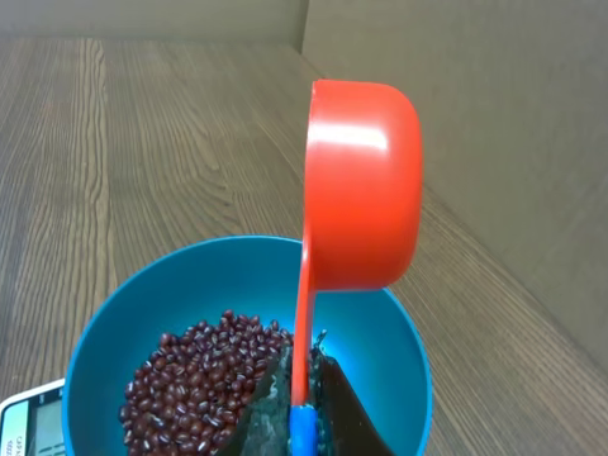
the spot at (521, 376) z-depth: 329 millimeters.
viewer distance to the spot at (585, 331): 356 millimeters.
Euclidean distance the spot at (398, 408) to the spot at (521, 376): 172 millimeters.
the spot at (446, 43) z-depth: 471 millimeters.
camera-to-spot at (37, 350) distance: 294 millimeters.
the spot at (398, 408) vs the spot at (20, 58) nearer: The spot at (398, 408).
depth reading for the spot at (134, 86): 646 millimeters.
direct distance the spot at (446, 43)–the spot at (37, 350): 497 millimeters.
